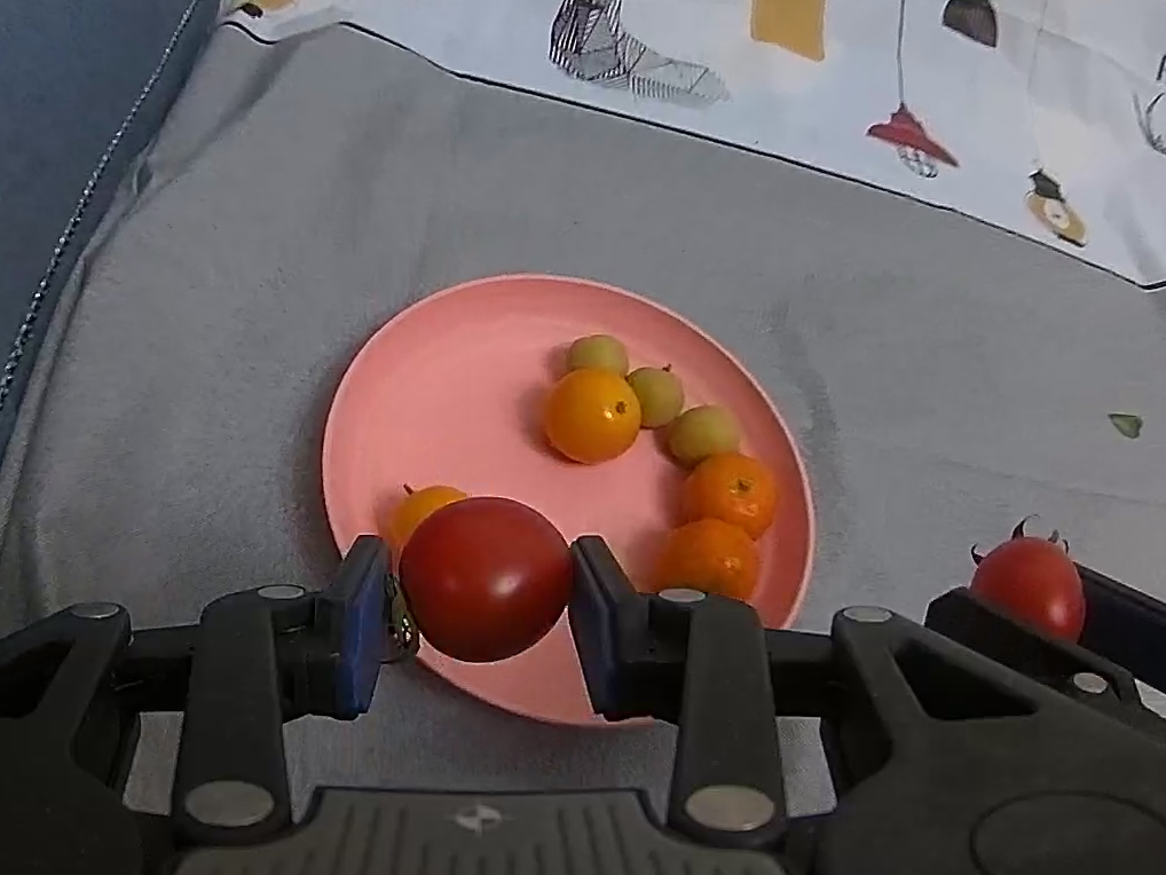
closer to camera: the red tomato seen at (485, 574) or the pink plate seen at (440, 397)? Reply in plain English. Between the red tomato seen at (485, 574) and the pink plate seen at (440, 397), the one closer to the camera is the red tomato.
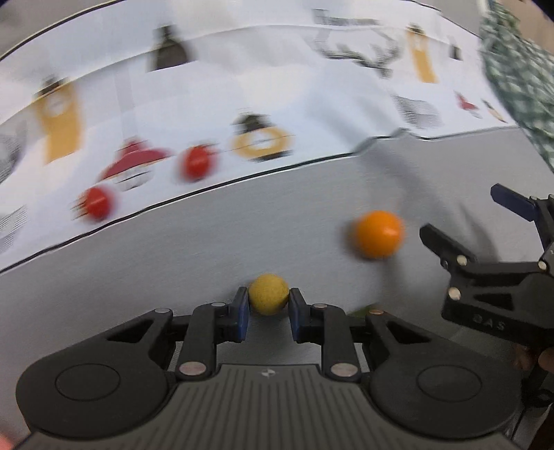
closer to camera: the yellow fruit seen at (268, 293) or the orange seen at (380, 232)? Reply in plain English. Between the yellow fruit seen at (268, 293) and the orange seen at (380, 232), the one closer to the camera is the yellow fruit.
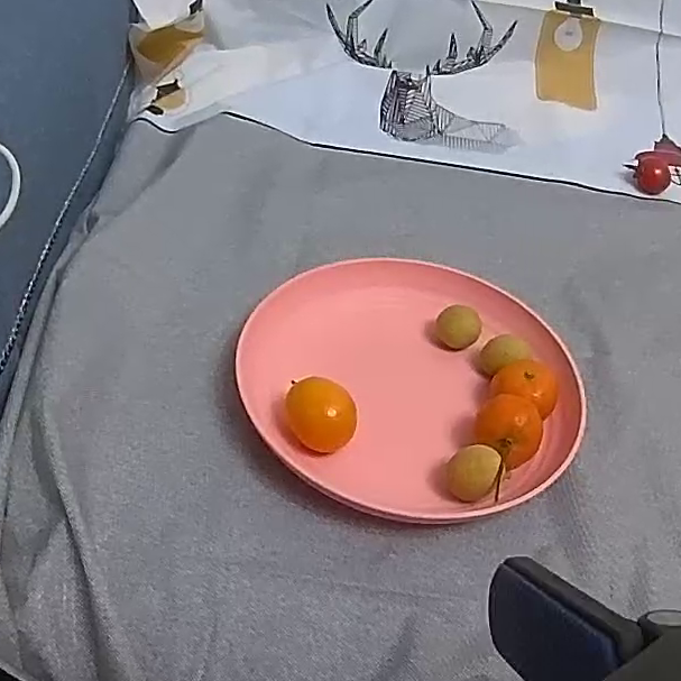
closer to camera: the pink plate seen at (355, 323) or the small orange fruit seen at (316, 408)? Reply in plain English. Between the pink plate seen at (355, 323) and the small orange fruit seen at (316, 408), the one closer to the camera is the small orange fruit.
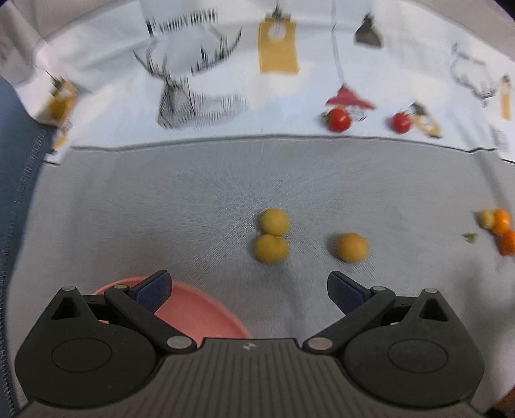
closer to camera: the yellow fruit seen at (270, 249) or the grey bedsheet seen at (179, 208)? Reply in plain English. Between the yellow fruit seen at (270, 249) and the grey bedsheet seen at (179, 208), the one closer to the camera is the yellow fruit.
